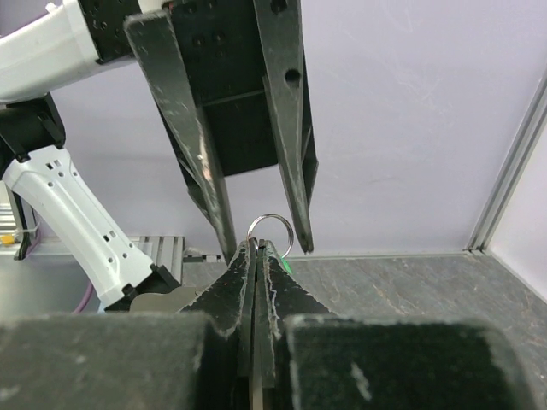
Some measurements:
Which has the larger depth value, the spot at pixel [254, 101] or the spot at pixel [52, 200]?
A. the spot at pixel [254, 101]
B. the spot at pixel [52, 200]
B
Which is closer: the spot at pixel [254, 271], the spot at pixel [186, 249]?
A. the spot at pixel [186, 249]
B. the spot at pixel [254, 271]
B
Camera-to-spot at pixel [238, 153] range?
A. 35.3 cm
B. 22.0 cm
B
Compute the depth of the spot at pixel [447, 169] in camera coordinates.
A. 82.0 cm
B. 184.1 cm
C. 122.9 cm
A
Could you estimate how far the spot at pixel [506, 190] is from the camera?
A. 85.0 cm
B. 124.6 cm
A
